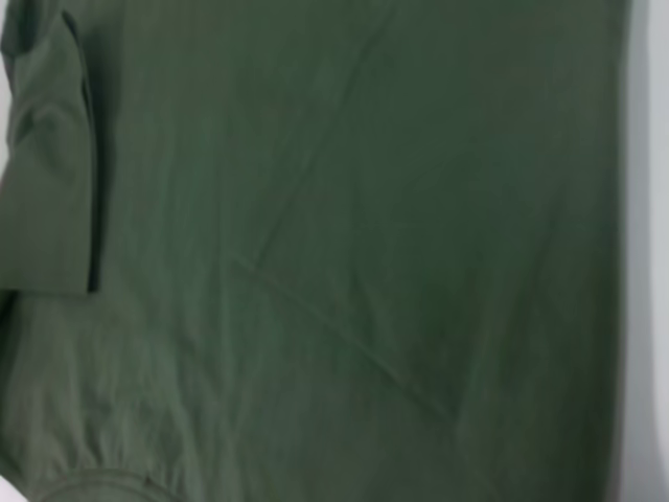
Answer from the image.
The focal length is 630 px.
The distance from point [546, 447] to the shirt seen at [335, 252] is 0.115 metres.
The shirt seen at [335, 252] sits 0.273 metres from the camera.
Point [135, 178] sits 0.383 metres from the camera.
The distance between the lens and point [101, 354] is 0.376 metres.
The estimated depth of point [140, 413] from the camera is 0.343 metres.
The 3D distance between point [293, 281] and point [558, 336] comes to 0.122 metres.
The Euclidean distance from point [140, 413] to point [59, 22] measures 0.266 metres.
